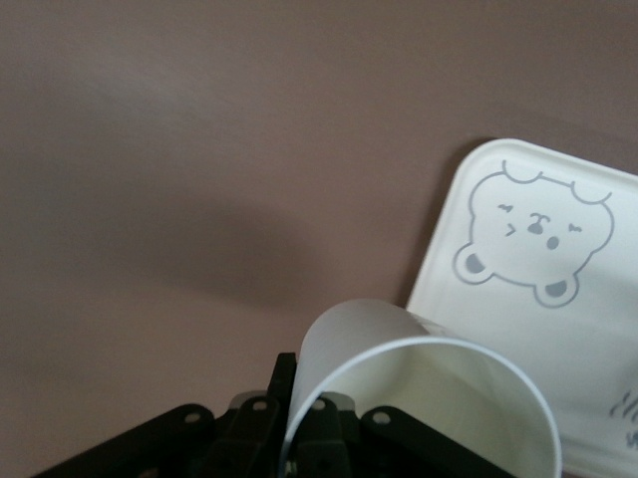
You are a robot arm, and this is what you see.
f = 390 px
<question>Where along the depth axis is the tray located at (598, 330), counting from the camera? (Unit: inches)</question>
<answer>It's roughly 11.1 in from the lens.</answer>
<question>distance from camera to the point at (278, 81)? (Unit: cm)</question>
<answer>Around 26.4 cm.</answer>
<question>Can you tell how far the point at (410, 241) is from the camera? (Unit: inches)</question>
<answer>The depth is 11.1 in.</answer>
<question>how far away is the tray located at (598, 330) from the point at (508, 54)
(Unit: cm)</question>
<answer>~20.8 cm</answer>
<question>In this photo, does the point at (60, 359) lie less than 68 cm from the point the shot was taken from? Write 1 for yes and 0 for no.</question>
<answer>1</answer>
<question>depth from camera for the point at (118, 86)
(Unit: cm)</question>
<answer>27.1 cm or so.</answer>
